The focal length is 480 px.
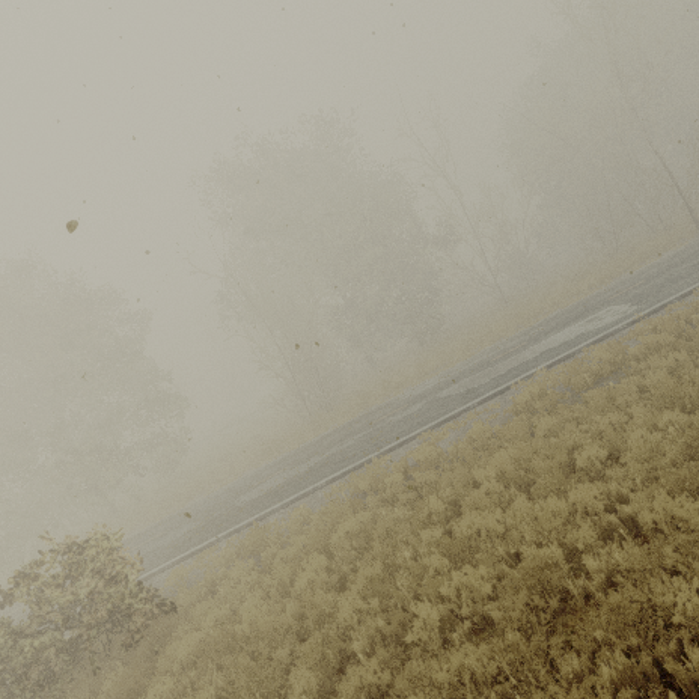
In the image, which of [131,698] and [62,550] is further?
[62,550]

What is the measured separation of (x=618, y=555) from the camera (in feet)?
17.4

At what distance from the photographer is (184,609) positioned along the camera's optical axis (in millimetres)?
10191

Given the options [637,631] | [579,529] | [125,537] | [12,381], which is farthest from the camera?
[12,381]

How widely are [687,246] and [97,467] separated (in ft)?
97.2

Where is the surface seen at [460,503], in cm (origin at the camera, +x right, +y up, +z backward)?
(203, -278, -875)

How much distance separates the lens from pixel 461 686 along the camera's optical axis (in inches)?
189

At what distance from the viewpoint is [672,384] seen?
25.6 feet

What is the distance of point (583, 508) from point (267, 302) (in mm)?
22267

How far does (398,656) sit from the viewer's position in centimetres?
612

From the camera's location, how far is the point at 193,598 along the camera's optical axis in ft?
34.5

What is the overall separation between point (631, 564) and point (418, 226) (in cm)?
3087

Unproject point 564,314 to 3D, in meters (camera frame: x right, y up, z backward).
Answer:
(8.84, 1.47, -19.22)

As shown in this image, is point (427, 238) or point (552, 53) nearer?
point (427, 238)

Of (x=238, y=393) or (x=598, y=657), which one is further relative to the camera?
(x=238, y=393)

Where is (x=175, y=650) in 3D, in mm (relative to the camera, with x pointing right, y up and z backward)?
(-2794, -4865, -8212)

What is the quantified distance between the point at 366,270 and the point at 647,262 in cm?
1539

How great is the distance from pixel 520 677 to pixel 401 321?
92.5 ft

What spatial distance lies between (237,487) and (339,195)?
2047 cm

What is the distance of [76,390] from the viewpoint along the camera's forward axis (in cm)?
2640

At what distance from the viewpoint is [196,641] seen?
27.6 feet

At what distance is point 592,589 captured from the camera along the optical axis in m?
5.22

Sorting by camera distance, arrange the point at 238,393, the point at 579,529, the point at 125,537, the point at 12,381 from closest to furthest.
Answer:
the point at 579,529 < the point at 125,537 < the point at 12,381 < the point at 238,393
